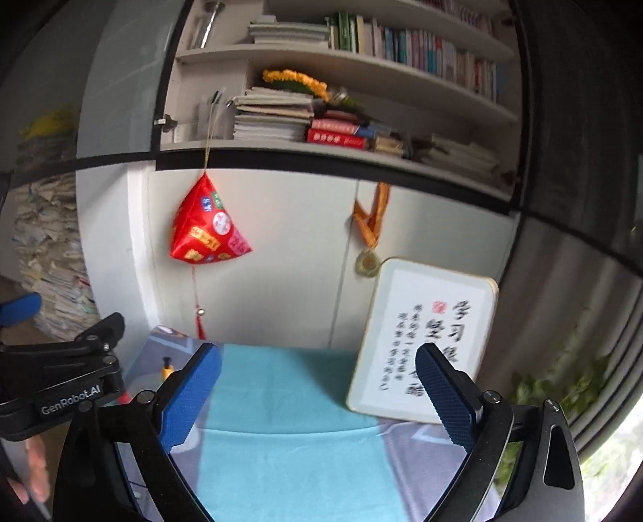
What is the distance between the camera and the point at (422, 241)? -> around 60.3 cm
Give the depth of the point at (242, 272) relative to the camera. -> around 60.6 cm
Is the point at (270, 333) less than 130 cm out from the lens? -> yes
